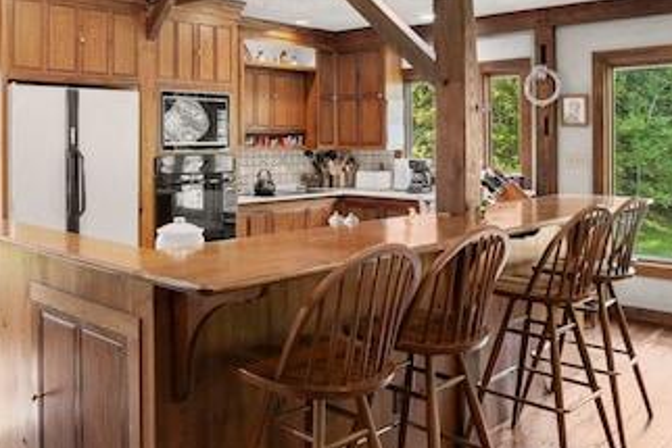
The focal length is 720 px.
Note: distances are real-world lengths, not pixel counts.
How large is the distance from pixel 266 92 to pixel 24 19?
2.94 m

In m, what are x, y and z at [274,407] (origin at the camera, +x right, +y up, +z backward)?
(-0.21, -0.59, -2.36)

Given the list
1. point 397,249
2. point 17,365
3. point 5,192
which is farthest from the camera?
point 5,192

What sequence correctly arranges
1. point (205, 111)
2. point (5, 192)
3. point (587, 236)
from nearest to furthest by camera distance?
point (587, 236)
point (5, 192)
point (205, 111)

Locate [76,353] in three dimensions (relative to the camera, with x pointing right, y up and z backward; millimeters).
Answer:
(-852, -427, -2284)

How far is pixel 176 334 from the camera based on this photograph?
204 centimetres

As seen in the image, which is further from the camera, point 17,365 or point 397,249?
point 17,365

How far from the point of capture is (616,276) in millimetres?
3693

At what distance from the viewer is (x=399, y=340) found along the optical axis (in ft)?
8.06

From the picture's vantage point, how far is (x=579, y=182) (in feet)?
20.6

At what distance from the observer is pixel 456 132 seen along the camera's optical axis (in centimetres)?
357

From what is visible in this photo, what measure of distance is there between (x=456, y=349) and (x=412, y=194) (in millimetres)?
4349

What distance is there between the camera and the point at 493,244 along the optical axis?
2.50 metres

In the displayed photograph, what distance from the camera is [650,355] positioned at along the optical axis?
5162 mm

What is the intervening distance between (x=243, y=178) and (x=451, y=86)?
356 cm

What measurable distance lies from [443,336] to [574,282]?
975mm

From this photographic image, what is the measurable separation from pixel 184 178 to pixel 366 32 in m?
2.71

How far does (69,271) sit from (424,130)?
18.1ft

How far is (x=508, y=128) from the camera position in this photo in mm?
6701

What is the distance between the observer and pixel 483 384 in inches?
128

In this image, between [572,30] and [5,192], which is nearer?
[5,192]

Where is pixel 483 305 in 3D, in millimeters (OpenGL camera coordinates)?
(471, -263, -2521)

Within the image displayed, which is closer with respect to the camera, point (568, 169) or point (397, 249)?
point (397, 249)
